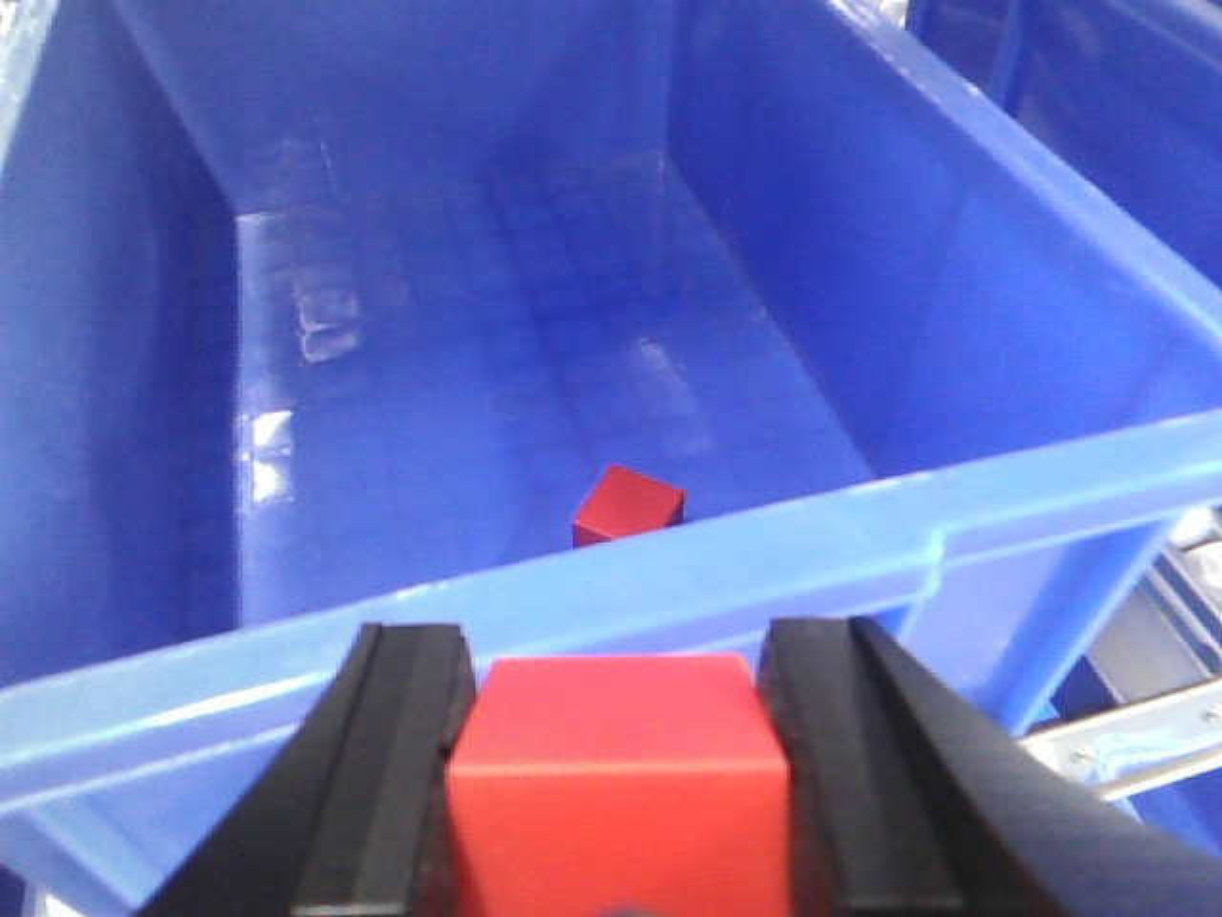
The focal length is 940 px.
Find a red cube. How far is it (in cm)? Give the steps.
Position in the image: (631, 505)
Edge pixels: (578, 510), (677, 487)
Size in pixels = √((677 - 578)² + (510 - 487)²) = 102 px
True size ≈ 4.1 cm
Distance from the camera = focal length · true size / size in pixels = 940 · 4.1 / 102 = 37.8 cm
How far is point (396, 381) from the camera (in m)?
0.490
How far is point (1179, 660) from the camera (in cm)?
35.3
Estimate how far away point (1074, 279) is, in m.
0.292
